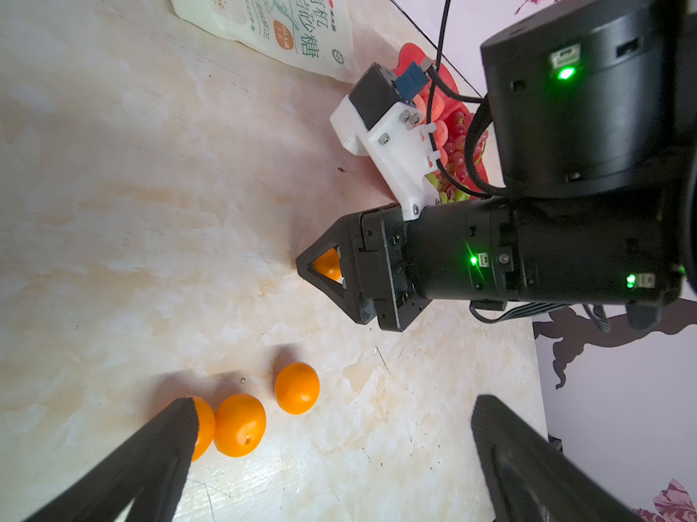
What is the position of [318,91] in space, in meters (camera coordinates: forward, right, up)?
(0.294, -0.032, 0.165)

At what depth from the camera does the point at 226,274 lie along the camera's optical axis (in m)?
0.207

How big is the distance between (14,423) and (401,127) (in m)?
0.247

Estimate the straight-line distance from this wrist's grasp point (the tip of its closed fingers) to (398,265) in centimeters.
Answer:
9.2

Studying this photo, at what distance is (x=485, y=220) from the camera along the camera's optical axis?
0.512 ft

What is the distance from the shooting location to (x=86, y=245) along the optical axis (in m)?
0.153

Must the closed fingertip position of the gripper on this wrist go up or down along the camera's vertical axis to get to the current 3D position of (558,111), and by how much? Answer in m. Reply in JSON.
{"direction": "up", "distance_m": 0.098}

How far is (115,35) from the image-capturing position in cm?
17.2

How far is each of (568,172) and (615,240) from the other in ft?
0.119

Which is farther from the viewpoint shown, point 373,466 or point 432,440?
point 432,440

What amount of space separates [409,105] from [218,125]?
14.1cm

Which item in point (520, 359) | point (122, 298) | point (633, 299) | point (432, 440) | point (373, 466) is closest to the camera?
point (633, 299)

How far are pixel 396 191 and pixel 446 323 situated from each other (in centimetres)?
28.7

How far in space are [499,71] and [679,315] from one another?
73.3cm

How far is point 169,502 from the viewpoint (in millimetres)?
83

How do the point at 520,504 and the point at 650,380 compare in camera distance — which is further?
the point at 650,380

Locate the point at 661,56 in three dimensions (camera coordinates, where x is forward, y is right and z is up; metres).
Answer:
(0.095, 0.098, 0.060)

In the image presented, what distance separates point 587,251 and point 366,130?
0.424 ft

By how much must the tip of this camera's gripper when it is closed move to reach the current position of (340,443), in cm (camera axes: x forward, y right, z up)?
(16.5, -0.2, -10.2)

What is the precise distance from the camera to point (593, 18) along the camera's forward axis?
0.302ft

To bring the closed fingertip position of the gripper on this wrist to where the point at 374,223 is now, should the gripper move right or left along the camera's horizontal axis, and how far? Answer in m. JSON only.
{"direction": "right", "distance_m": 0.020}

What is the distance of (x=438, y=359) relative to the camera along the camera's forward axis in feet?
1.276

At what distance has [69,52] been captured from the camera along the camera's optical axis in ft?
0.509

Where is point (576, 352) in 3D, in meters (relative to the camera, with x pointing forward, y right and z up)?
(0.679, 0.498, -0.185)

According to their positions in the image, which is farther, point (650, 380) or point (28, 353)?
point (650, 380)

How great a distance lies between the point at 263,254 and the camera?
22.9 centimetres

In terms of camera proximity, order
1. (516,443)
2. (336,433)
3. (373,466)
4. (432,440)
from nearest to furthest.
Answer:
(516,443)
(336,433)
(373,466)
(432,440)
